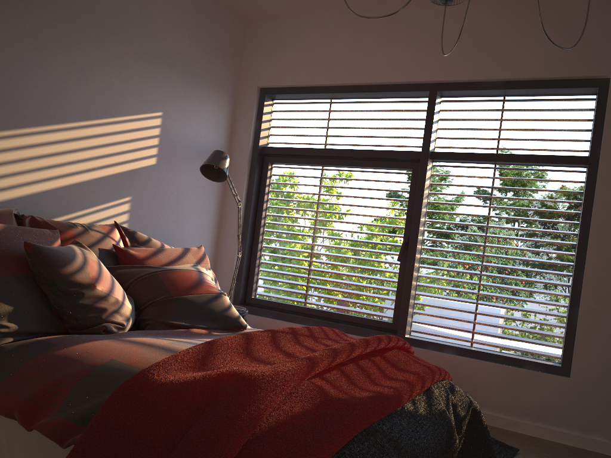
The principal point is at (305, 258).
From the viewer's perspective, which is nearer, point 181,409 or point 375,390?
point 181,409

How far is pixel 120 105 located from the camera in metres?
3.47

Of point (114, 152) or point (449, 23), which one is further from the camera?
point (449, 23)

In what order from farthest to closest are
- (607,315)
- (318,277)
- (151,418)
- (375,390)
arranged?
1. (318,277)
2. (607,315)
3. (375,390)
4. (151,418)

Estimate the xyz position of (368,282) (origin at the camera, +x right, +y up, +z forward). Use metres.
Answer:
(0.50, -0.20, 4.17)

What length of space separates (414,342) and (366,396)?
2.08 metres

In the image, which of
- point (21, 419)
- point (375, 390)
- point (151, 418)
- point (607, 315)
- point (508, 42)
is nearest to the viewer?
point (151, 418)

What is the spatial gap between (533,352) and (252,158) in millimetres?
2683

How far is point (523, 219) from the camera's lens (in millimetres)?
3685

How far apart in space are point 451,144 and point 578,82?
0.90m

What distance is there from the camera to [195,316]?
2.71m

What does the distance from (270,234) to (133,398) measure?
307 centimetres

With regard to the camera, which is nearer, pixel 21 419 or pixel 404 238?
pixel 21 419

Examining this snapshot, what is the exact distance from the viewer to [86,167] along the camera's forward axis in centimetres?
328

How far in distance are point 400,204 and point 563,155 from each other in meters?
1.16

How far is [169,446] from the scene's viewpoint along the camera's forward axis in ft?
4.76

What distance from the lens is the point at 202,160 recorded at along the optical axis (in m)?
4.27

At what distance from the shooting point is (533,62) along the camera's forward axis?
3542 mm

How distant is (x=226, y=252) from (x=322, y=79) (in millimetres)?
1647

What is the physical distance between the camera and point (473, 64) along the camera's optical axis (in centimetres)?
372

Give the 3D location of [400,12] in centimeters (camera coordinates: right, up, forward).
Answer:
(71, 185, 397)

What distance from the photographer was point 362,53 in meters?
4.09

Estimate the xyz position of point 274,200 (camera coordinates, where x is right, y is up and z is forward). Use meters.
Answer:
(-0.27, 0.50, 4.59)
